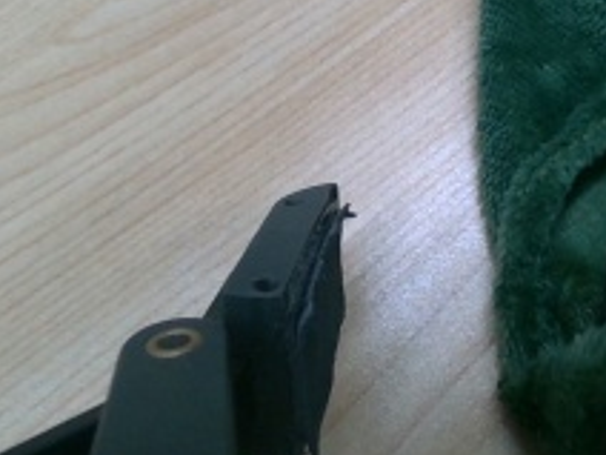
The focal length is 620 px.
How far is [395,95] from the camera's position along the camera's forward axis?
12.9 cm

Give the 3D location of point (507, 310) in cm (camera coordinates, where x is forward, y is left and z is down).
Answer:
(9.1, -3.1, 1.3)

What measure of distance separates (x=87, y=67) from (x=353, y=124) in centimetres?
6.0

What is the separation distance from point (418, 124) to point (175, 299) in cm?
5.9

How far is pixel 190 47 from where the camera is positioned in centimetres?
14.0

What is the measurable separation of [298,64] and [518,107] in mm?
49

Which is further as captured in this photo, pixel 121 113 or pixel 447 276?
pixel 121 113

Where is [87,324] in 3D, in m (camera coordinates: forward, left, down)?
(0.124, 0.039, 0.018)

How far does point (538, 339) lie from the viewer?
88mm

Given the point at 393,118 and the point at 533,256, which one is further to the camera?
the point at 393,118

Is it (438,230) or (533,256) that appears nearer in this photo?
(533,256)

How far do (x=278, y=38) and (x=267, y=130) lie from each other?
0.022 m

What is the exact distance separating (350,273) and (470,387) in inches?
1.20

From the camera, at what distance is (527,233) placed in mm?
90

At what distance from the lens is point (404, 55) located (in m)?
0.132

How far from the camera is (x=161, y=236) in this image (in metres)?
0.128

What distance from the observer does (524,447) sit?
105mm

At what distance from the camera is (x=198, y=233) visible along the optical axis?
0.127m

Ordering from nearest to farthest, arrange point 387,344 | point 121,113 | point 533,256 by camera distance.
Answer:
point 533,256
point 387,344
point 121,113

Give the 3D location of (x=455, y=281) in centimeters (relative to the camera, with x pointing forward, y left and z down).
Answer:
(11.5, -2.9, 1.0)

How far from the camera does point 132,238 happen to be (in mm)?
128

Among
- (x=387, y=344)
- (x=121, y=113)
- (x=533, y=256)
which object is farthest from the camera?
(x=121, y=113)
